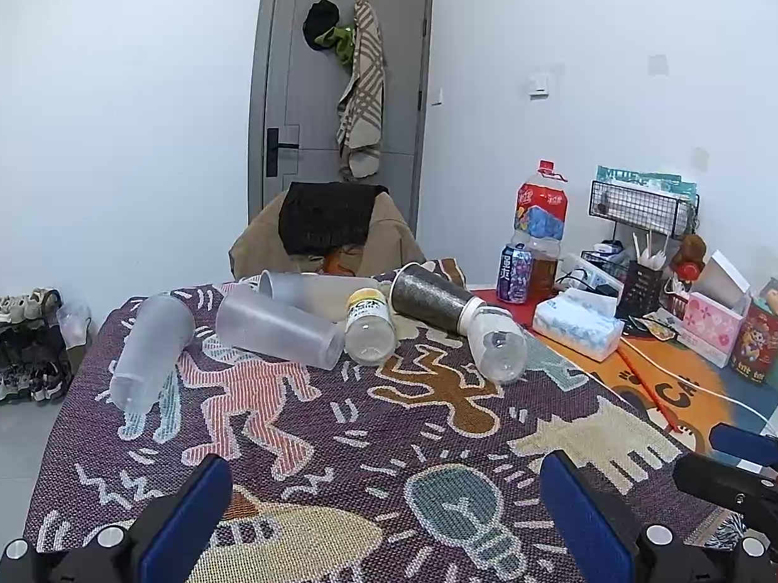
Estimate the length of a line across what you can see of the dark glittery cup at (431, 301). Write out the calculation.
True size ≈ 7.8 cm
Endpoints: (423, 322), (441, 276)
Size in pixels = √((441 − 423)² + (322 − 276)²) = 49 px
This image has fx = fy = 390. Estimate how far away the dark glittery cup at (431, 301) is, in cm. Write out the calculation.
Distance from the camera = focal length × true size ÷ size in pixels = 390 × 7.8 ÷ 49 = 62.1 cm
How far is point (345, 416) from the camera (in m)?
0.396
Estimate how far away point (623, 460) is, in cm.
34.2
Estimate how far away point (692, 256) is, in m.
0.655
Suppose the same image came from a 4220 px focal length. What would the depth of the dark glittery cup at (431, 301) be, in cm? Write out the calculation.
Distance from the camera = focal length × true size ÷ size in pixels = 4220 × 7.8 ÷ 49 = 671.8 cm
